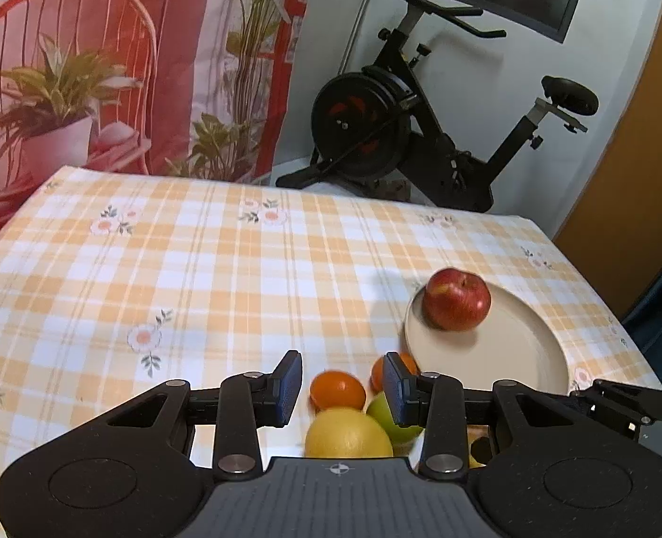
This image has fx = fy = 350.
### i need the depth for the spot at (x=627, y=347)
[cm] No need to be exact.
40 cm

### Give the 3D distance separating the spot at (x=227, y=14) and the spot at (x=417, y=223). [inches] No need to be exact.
24 in

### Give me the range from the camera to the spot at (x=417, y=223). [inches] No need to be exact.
20 in

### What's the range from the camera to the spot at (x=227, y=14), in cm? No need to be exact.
59 cm

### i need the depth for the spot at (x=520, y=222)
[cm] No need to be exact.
63 cm

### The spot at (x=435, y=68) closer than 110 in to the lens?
yes

